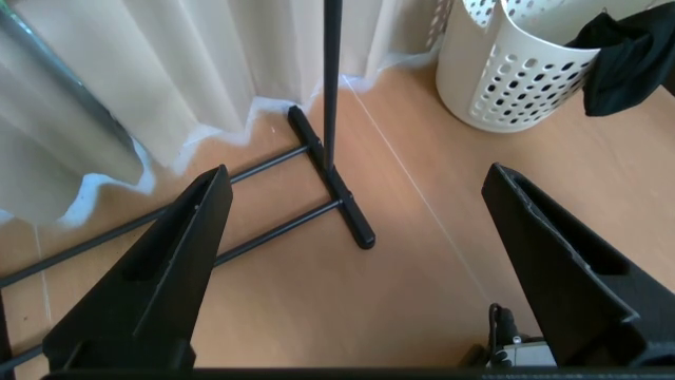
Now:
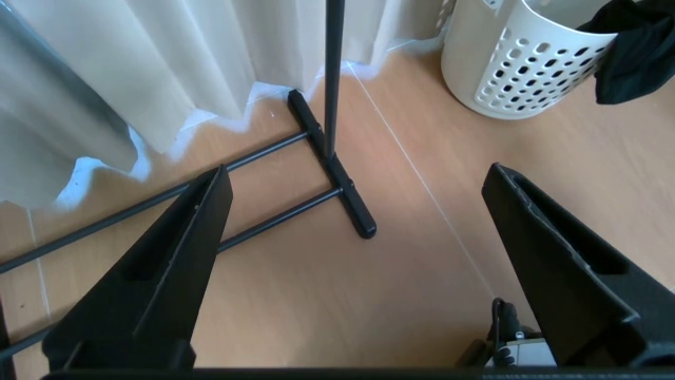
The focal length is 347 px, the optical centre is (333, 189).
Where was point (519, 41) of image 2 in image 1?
[508, 57]
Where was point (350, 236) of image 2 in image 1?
[349, 247]
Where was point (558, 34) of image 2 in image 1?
[544, 50]
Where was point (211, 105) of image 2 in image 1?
[213, 119]
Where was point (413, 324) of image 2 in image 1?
[413, 334]
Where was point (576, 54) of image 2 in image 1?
[563, 69]
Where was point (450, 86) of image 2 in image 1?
[445, 100]
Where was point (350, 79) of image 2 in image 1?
[347, 94]
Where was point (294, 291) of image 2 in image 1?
[295, 302]
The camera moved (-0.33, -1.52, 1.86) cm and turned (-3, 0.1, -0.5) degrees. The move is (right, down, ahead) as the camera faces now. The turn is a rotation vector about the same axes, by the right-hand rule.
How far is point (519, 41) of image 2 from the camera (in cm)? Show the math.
In image 1: (508, 57)
Lens distortion: small
Without the rotation = (508, 57) rotated by (3, -0.1, 0.5) degrees = (512, 37)
Parallax in x = 512 - 519 = -7 px, too small to triangulate
Depth by eye ≈ 63.0 cm
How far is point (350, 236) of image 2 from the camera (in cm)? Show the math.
In image 1: (349, 247)
Lens distortion: small
Without the rotation = (349, 247) rotated by (3, -0.1, 0.5) degrees = (348, 229)
Parallax in y = 229 - 236 = -7 px, too small to triangulate
Depth by eye ≈ 77.4 cm
